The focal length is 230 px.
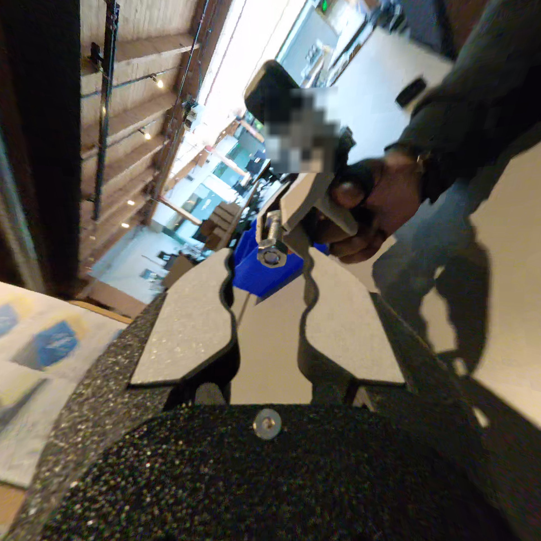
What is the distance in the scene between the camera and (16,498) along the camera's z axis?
349 mm

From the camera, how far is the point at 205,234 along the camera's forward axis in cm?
294.7

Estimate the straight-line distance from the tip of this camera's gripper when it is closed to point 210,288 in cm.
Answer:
5.7

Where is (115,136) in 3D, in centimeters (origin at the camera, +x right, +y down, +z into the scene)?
(-283.9, -244.2, 414.6)

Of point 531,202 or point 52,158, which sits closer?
point 531,202

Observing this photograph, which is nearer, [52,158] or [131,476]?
[131,476]

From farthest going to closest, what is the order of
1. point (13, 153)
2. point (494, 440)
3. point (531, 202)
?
point (13, 153)
point (531, 202)
point (494, 440)

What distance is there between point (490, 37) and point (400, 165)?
15.7cm

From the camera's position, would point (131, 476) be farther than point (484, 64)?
No

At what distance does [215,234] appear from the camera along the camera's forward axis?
2749 mm

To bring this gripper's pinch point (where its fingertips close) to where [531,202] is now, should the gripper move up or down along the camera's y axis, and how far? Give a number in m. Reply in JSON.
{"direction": "up", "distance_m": 0.046}

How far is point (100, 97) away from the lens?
140.85 inches

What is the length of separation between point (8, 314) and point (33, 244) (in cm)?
417.8

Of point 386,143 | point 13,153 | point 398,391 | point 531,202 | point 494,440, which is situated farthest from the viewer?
point 13,153

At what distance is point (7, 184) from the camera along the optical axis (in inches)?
83.60

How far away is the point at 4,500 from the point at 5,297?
37.3cm

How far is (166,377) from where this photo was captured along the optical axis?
63 mm

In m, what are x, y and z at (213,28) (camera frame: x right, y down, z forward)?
(-1.132, -4.830, 4.527)

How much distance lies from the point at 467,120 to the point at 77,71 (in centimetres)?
263.8

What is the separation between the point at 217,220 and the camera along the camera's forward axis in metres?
2.819

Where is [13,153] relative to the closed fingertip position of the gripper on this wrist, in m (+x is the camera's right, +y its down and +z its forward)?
(-2.663, -1.203, 2.212)

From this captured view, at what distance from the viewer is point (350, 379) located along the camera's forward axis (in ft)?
0.208

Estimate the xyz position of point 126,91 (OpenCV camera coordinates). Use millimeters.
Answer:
(-2609, -3225, 4101)

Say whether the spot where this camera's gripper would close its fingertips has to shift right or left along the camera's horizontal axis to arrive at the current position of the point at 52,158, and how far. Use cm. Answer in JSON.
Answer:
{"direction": "left", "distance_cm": 229.5}

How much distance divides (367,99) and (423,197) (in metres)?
0.860

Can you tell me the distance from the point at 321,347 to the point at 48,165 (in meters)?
3.593

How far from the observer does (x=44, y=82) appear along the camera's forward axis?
1.825 m
